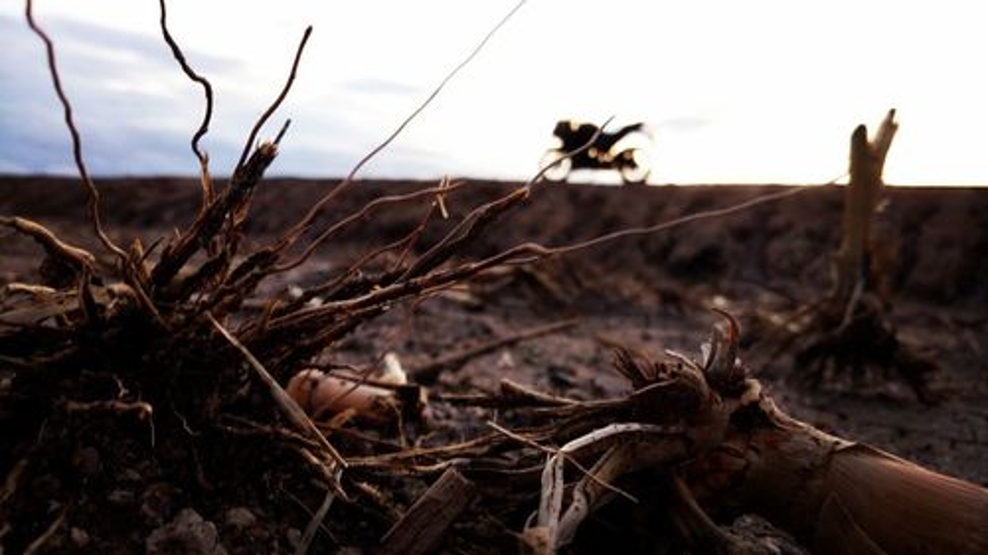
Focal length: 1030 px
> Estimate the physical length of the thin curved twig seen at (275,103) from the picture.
Measured end to end, the thin curved twig seen at (275,103) is approximately 2.2 in.
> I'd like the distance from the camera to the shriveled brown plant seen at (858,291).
The shriveled brown plant seen at (858,291) is at a depth of 30.7 in.
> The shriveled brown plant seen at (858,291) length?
The longest side of the shriveled brown plant seen at (858,291) is approximately 7.7 in.
